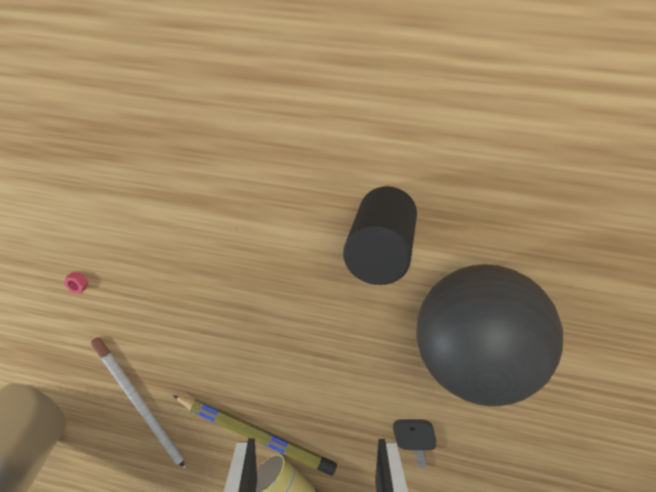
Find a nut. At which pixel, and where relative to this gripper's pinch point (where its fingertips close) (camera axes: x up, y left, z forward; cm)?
(76, 282), offset (2.5, 16.5, 20.3)

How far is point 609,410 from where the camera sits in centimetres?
27.4

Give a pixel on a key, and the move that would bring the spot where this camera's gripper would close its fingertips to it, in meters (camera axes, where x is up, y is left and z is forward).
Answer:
(415, 437), offset (-0.081, -0.062, 0.209)

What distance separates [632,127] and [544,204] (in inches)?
1.84

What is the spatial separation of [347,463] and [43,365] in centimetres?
25.6

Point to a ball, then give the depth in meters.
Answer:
(489, 335), 0.194 meters

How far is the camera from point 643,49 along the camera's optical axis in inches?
7.21

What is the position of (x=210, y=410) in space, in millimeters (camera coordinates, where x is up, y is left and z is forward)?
(-123, 88, 347)

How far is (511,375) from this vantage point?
7.64 inches

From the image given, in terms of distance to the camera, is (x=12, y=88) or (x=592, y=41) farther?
(x=12, y=88)

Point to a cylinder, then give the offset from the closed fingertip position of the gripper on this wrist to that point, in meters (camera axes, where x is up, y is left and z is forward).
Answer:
(381, 237), offset (0.053, -0.025, 0.089)

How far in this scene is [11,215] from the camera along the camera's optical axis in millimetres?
302

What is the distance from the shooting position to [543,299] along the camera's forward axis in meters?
0.20

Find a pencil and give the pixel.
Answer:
[259, 435]

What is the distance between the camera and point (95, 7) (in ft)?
0.73

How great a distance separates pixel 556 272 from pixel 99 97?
25.4cm

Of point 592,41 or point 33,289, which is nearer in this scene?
point 592,41

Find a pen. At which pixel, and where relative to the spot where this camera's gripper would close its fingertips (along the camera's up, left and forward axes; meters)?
[136,400], offset (-0.071, 0.146, 0.254)

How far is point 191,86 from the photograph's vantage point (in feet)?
0.76

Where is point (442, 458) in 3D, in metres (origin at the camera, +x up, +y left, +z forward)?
(-0.149, -0.080, 0.327)

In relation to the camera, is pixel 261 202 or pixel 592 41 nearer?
pixel 592 41

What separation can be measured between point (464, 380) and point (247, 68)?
0.17 meters

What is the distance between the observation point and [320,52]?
8.28 inches
